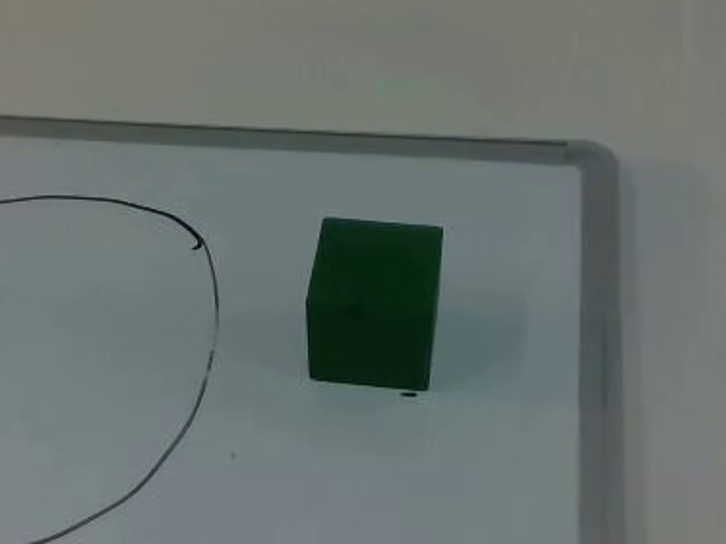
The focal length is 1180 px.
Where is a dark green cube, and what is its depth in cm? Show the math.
Location: (374, 302)
Edges: (365, 386), (379, 222)
Size in pixels = sqrt((379 - 365)^2 + (386 - 222)^2) = 165 px
True size: about 6.7 cm
Distance from the camera = focal length * true size / size in pixels = 1180 * 6.7 / 165 = 47.9 cm
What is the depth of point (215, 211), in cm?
57.1
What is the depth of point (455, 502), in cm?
44.8
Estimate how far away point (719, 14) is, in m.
0.66
